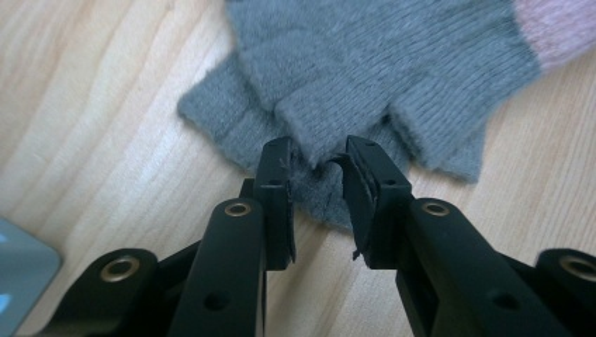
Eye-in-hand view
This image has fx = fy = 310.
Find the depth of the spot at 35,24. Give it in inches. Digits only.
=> 4.9
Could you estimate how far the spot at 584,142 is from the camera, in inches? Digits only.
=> 5.3
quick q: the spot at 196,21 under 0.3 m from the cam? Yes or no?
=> Yes
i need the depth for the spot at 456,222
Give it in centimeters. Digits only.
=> 6.9
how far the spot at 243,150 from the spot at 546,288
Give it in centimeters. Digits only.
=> 9.5
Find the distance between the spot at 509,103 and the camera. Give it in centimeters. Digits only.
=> 13.6
